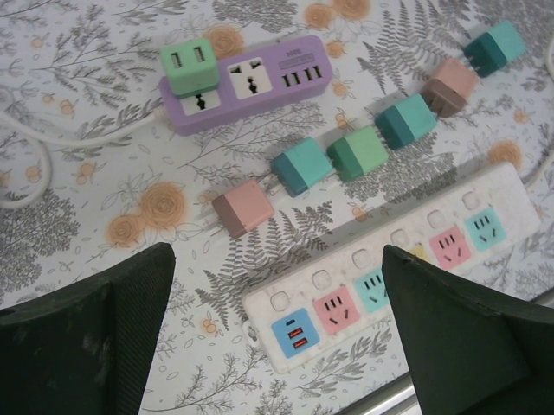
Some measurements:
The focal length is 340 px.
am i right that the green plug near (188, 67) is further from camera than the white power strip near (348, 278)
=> No.
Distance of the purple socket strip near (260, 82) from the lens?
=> 31.1 centimetres.
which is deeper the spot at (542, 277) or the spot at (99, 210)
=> The spot at (542, 277).
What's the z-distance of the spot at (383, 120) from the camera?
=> 33.9 centimetres.
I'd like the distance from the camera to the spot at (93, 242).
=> 31.3 centimetres.
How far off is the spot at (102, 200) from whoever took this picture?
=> 31.7 centimetres.
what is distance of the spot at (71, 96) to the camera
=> 32.0 centimetres.
